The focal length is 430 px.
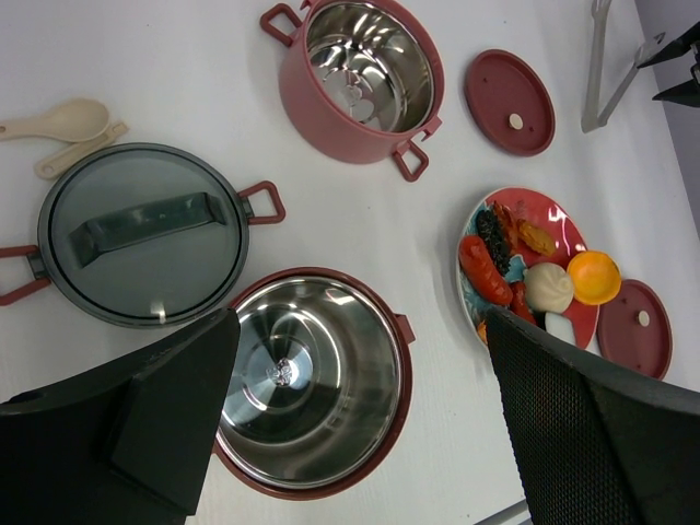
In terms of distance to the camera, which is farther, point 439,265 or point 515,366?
point 439,265

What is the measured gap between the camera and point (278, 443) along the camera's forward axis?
1.074 feet

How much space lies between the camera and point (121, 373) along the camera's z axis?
0.089 meters

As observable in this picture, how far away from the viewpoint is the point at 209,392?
0.406ft

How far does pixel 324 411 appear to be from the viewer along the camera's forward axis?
0.344 metres

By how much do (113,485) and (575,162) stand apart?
2.105ft

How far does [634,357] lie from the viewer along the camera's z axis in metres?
0.559

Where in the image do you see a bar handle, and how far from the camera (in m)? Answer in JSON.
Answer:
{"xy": [137, 236], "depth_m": 0.288}

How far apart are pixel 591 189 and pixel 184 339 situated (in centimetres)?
61.7

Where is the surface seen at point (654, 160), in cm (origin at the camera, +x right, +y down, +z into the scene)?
(48.1, -16.6, 68.0)

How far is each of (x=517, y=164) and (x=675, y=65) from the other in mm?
454

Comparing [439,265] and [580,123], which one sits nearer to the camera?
[439,265]

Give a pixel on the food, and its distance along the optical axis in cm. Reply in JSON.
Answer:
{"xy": [532, 273], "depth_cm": 47.3}

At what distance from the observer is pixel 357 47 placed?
0.423 metres

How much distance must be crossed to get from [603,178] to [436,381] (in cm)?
40.8

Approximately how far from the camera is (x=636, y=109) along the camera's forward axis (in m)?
0.683

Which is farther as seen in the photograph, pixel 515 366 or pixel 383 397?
pixel 383 397

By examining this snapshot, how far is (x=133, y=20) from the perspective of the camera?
0.356 meters

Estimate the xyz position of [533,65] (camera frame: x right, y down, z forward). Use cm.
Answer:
(24.5, -27.3, 58.4)
